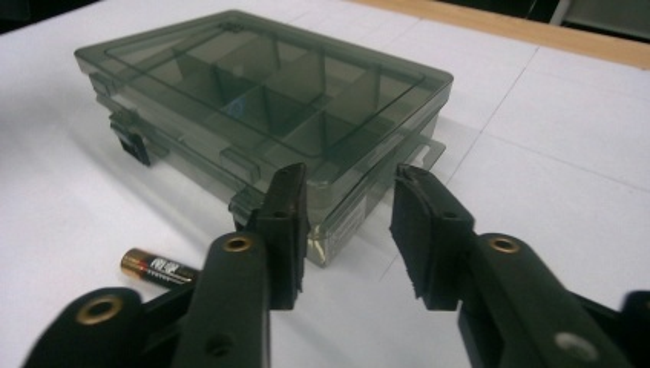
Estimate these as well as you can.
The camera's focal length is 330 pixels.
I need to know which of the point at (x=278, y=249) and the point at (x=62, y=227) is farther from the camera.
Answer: point at (x=62, y=227)
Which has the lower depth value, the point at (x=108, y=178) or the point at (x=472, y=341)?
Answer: point at (x=472, y=341)
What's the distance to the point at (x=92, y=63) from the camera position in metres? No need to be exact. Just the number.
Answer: 0.20
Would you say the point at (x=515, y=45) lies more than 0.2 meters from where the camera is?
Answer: yes
